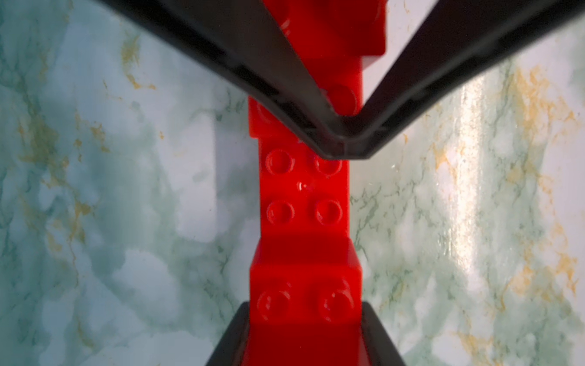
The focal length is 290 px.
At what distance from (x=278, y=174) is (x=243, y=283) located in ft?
0.271

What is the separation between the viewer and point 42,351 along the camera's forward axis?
0.162 meters

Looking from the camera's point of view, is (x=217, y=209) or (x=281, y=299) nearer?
(x=281, y=299)

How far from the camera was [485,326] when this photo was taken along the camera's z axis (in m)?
0.155

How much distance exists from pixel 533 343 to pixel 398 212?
100 mm

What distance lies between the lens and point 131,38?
0.127 meters

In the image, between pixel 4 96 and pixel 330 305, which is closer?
pixel 330 305

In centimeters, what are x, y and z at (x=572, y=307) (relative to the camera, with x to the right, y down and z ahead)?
(14.4, 6.0, 15.2)

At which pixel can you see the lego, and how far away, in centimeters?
(302, 187), 9.1 centimeters

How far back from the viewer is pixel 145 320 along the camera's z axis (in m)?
0.158

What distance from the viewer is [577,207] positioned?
0.141m

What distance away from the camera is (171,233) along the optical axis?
0.147 meters

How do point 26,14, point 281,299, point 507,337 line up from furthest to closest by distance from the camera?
1. point 507,337
2. point 26,14
3. point 281,299

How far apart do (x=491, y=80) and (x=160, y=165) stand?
15.8 centimetres

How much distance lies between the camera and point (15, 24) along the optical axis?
0.127 meters

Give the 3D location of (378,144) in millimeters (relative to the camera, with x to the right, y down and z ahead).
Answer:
(22, -9, 73)

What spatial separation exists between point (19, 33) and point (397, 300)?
21.3 centimetres

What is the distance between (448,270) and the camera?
0.149m
